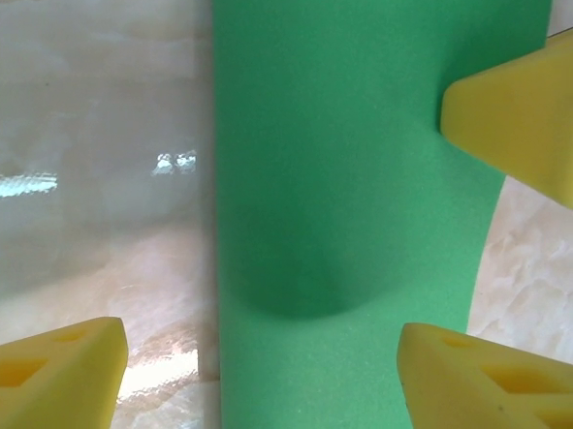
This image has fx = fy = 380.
- How far in the gripper's pointing direction does the green paper at (344, 158) lie beyond the fingertips? Round it. Say it as you would aloud.
- Four centimetres.
- From the wrist camera, does the green paper at (344, 158) show up left or right of the gripper?
- Right.
- Need the vertical delta between the gripper's pointing axis and the green paper at (344, 158) in tool coordinates. Round it. Say it as you would aloud.
- Up three centimetres.
